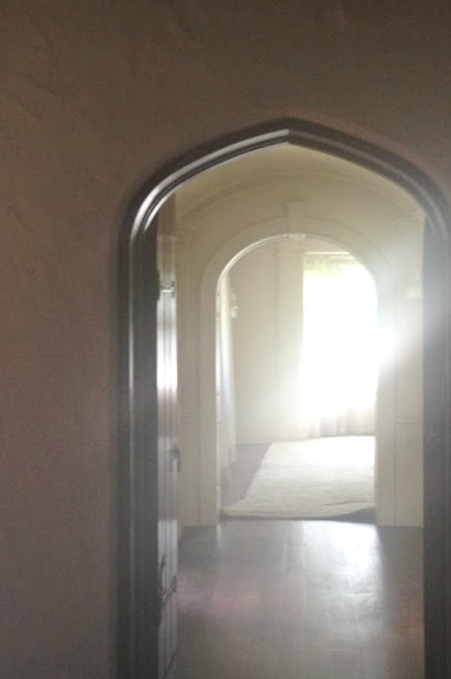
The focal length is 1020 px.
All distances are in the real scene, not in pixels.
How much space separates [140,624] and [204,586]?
2369 millimetres

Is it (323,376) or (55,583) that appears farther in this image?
(323,376)

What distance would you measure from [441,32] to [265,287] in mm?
11742

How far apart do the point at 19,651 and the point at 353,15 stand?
2.83 m

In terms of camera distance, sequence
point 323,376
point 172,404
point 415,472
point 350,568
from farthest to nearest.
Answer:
1. point 323,376
2. point 415,472
3. point 350,568
4. point 172,404

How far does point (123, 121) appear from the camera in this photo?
4.06 metres

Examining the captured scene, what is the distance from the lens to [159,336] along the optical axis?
450 centimetres

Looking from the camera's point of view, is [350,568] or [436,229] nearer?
[436,229]

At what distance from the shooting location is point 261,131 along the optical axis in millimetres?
4105

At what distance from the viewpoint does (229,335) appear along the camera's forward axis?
46.3ft

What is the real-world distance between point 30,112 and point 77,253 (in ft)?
1.94

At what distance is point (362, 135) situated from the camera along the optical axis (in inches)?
160

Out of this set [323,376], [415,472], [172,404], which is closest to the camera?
[172,404]

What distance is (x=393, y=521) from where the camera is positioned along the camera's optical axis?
857cm

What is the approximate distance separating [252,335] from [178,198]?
771 cm

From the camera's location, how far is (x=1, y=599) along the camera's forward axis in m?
4.00

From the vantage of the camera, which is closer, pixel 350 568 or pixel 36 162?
pixel 36 162

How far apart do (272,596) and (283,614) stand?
46 centimetres

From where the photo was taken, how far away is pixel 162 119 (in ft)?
13.3

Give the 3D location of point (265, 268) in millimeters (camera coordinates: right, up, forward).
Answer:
(618, 1095, 15828)

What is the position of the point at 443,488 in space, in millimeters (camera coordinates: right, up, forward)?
(898, -613, 4217)

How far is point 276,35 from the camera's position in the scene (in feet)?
13.3

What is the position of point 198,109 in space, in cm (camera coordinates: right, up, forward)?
(-11, 91, 406)
